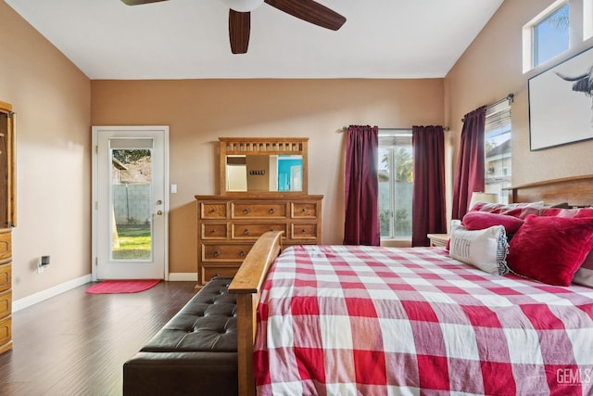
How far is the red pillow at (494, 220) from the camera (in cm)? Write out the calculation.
Edges: (462, 218), (521, 225)
Actual size ≈ 37.2 cm
Size in pixels = √((521 − 462)² + (225 − 218)²) = 59 px
Focal length ≈ 280 px
Depth = focal length × actual size / size in pixels = 280 × 37.2 / 59 = 176.5 cm
